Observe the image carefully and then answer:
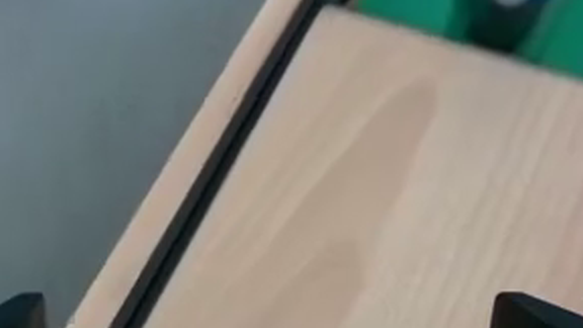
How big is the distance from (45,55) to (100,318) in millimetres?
1331

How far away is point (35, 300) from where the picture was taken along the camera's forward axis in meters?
0.10

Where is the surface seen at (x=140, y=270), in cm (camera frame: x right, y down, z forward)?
(-7.1, 5.0, 30.0)

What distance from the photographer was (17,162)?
4.370 feet

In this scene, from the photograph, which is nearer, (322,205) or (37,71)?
(322,205)

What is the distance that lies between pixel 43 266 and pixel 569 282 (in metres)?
1.13

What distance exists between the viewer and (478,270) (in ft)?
0.88

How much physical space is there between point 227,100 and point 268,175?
0.230 feet

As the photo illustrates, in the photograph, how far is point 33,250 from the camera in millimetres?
1231

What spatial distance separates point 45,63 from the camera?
4.814ft

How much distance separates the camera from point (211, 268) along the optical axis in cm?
26.8

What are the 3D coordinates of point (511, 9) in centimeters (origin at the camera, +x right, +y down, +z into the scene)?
(10.1, -7.2, 32.7)

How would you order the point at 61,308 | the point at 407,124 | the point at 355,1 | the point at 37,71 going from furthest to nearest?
the point at 37,71
the point at 61,308
the point at 355,1
the point at 407,124

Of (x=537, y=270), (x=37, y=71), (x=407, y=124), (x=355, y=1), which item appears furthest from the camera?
(x=37, y=71)

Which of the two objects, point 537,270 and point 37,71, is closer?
point 537,270

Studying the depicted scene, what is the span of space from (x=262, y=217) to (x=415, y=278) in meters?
0.07

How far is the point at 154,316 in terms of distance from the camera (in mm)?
256

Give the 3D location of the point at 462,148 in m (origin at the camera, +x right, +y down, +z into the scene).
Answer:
(0.073, -0.006, 0.297)

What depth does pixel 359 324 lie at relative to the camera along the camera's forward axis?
10.05 inches

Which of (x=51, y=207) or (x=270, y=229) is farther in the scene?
(x=51, y=207)

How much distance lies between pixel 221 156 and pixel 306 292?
0.08m

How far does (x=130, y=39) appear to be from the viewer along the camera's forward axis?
59.08 inches
